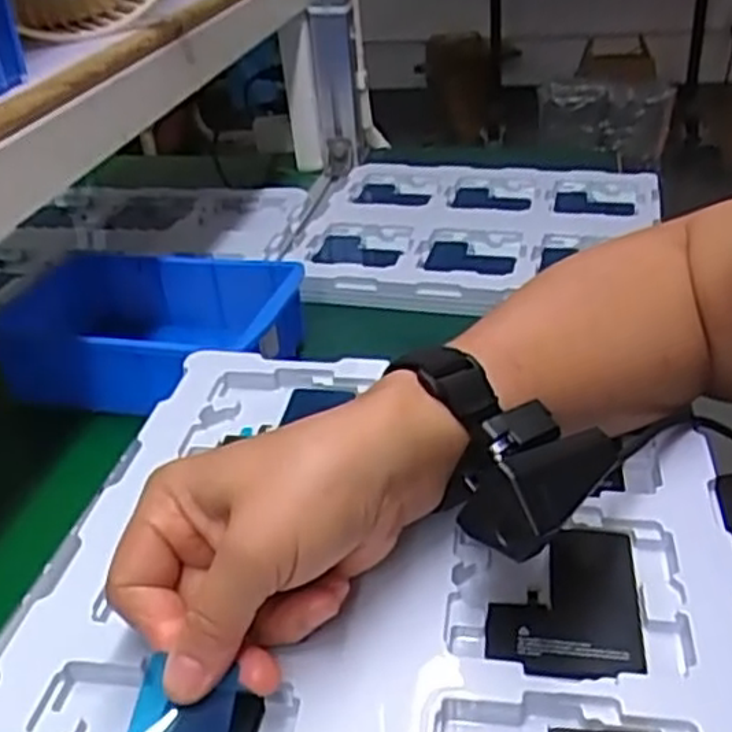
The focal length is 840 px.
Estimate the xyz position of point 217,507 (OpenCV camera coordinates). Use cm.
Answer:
(-5.1, 4.9, 29.0)

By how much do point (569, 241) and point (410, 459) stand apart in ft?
1.600

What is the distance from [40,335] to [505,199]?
1.551ft

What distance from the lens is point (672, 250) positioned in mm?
394

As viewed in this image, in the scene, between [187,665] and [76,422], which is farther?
[76,422]

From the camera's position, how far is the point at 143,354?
548 mm

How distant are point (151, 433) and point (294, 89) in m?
0.601

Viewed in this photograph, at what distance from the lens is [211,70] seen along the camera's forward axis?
2.155 feet

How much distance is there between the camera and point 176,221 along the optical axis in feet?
2.805

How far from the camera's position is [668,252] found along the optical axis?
392 millimetres

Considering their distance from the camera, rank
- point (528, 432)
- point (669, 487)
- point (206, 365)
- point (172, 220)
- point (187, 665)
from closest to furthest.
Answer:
point (187, 665)
point (528, 432)
point (669, 487)
point (206, 365)
point (172, 220)

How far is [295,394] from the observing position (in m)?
0.468

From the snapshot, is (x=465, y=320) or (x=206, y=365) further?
(x=465, y=320)

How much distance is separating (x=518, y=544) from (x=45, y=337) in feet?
1.259

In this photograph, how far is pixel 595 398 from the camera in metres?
0.359

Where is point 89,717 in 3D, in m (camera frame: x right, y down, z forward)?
(-0.099, 0.126, 0.300)

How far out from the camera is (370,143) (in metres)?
1.039

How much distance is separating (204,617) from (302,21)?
75.2 cm

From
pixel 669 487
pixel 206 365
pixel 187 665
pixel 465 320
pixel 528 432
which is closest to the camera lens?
pixel 187 665

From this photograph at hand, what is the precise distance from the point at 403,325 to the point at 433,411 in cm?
38.8

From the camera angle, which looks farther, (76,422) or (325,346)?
(325,346)

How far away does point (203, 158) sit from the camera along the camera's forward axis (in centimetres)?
103.6

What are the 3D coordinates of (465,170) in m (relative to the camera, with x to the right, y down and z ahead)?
(0.103, -0.201, 0.880)
